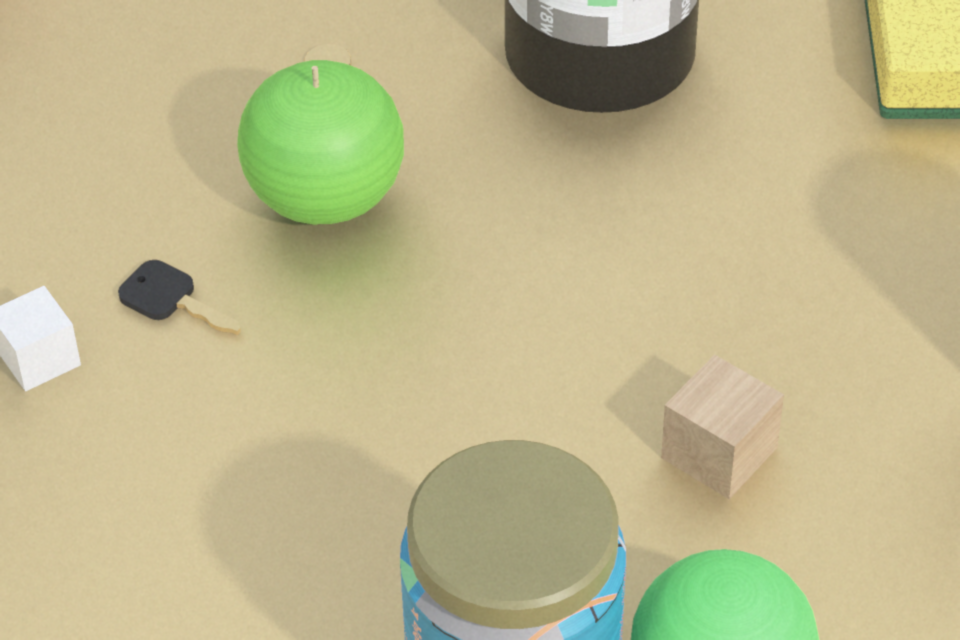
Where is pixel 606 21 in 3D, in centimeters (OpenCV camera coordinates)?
(5.5, -12.9, 106.0)

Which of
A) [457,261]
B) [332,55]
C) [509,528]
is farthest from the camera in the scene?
[332,55]

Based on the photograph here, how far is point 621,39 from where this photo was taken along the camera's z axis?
1069 mm

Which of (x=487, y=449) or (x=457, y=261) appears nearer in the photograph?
(x=487, y=449)

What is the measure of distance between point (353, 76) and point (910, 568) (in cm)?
30.8

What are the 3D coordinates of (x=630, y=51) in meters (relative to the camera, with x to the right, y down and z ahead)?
(0.066, -0.118, 1.075)

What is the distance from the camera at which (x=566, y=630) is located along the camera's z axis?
0.808 m

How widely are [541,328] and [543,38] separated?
14.3cm

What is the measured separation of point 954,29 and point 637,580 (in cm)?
31.5

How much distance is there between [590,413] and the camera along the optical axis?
0.986m

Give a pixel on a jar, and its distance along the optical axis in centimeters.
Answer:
[513, 549], 80.7 centimeters

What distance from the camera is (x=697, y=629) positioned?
33.14 inches

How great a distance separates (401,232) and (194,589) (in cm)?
20.0

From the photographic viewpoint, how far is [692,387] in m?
0.951

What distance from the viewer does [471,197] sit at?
1.067 meters

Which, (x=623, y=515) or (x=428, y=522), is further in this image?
(x=623, y=515)

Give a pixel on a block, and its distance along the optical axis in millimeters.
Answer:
(36, 339), 982 millimeters

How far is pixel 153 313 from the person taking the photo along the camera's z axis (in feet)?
3.344

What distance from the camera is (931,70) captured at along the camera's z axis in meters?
1.073
